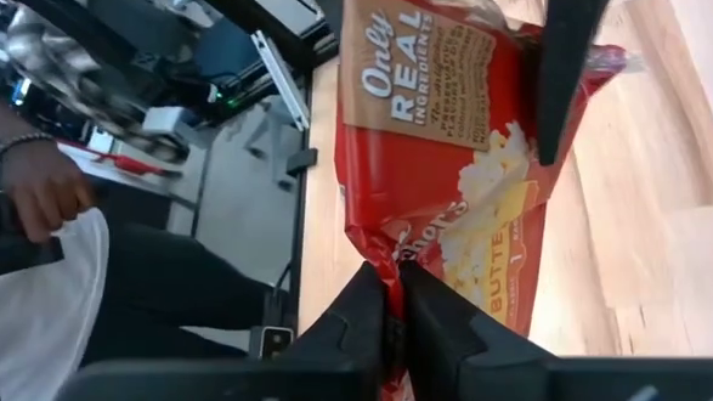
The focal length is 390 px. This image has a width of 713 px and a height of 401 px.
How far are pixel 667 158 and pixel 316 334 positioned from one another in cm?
34.4

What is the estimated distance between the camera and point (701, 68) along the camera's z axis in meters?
0.304

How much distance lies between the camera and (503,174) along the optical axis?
0.350ft

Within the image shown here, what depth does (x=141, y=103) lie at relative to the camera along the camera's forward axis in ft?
5.077

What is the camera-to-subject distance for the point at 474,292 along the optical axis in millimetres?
118

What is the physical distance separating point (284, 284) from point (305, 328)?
66 millimetres

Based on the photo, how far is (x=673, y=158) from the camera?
0.297m

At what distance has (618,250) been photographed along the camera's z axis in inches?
11.82

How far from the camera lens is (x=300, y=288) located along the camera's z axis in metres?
0.499

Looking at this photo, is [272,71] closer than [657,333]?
No

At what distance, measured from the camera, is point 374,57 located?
0.085 m

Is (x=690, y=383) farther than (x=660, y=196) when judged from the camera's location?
No

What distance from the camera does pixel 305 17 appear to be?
65.2 centimetres

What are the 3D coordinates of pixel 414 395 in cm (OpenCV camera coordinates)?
(1.3, 4.5, 8.9)

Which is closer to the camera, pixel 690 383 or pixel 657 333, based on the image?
pixel 690 383

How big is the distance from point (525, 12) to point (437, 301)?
1.440 feet

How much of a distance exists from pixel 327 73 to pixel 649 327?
1.675 ft

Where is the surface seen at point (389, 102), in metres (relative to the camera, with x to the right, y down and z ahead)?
(0.007, -0.021, 0.087)

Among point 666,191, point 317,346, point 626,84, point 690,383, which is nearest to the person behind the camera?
point 690,383

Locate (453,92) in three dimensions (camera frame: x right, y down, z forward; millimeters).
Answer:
(24, -26, 96)

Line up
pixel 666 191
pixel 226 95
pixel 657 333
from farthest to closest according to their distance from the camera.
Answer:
pixel 226 95 > pixel 666 191 > pixel 657 333

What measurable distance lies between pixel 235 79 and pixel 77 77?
1.034 m

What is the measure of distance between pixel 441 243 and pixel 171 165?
1959mm
